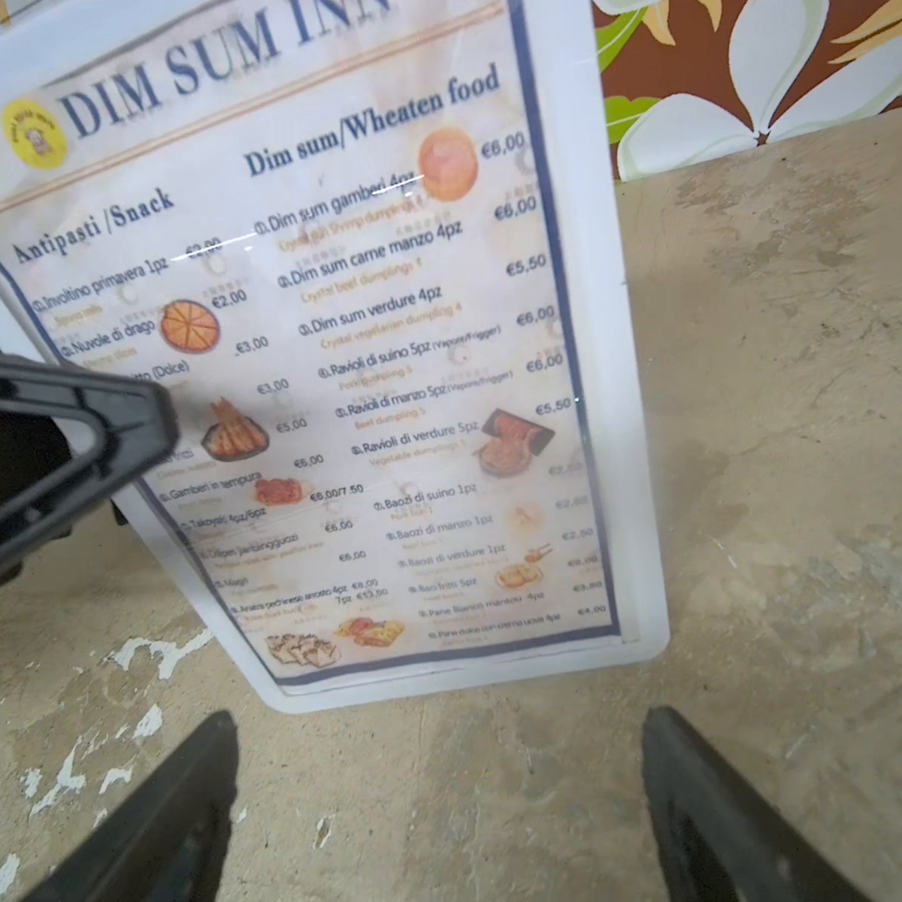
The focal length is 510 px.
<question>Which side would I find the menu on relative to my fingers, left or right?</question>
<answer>left</answer>
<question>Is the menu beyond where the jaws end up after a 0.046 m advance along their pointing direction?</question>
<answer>yes</answer>
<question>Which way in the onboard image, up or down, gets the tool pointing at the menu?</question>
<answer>up</answer>
